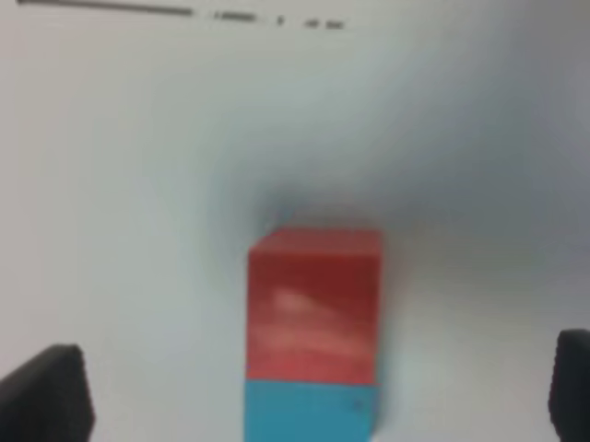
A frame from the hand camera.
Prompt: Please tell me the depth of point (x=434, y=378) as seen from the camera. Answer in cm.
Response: 20.3 cm

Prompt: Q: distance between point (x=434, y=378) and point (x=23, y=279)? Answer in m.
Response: 0.162 m

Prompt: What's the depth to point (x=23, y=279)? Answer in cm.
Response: 22.3 cm

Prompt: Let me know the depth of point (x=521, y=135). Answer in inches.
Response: 7.3 in

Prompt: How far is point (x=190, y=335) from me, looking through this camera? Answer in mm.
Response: 220 mm

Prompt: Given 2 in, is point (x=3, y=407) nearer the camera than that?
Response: no

